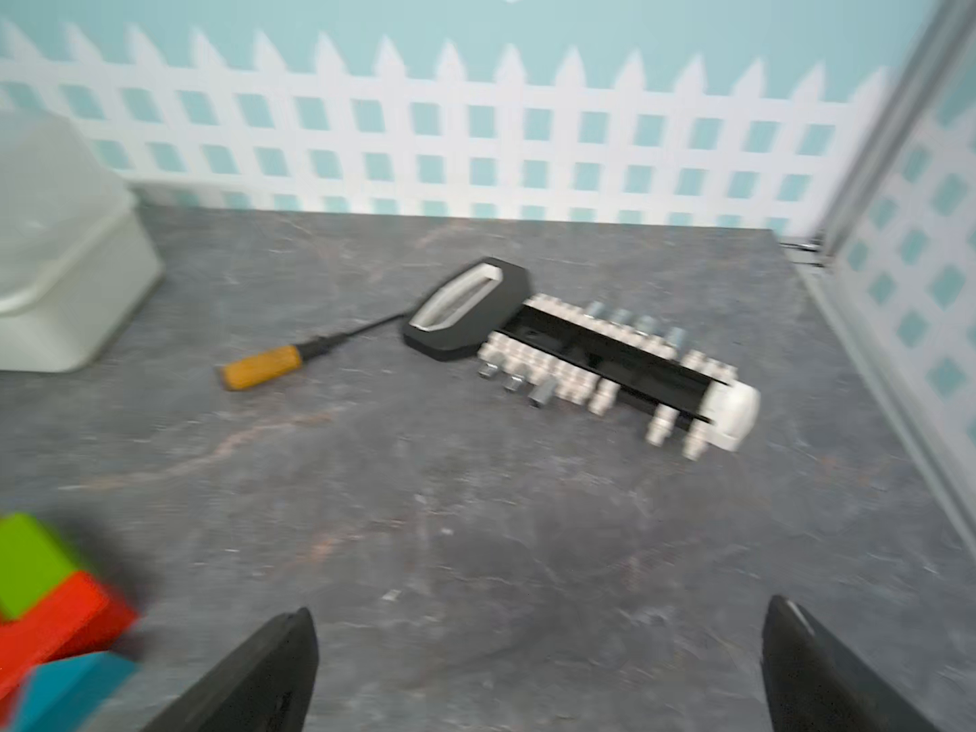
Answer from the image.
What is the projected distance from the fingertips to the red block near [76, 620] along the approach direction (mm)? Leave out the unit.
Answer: 96
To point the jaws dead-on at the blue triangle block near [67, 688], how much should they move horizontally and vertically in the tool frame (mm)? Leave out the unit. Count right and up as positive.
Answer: (-223, -131)
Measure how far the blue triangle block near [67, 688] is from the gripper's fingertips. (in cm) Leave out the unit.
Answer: 26.8
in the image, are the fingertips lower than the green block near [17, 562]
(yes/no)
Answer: yes
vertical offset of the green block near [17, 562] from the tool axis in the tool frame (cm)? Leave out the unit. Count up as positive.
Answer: -10.2
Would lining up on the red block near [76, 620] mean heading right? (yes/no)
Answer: no
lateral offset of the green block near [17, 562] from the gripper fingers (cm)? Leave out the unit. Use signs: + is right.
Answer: -28.0
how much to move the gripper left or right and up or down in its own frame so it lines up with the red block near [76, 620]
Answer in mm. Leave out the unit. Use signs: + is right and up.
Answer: (-232, -115)
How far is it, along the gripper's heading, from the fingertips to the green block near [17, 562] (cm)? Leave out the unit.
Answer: 11.9
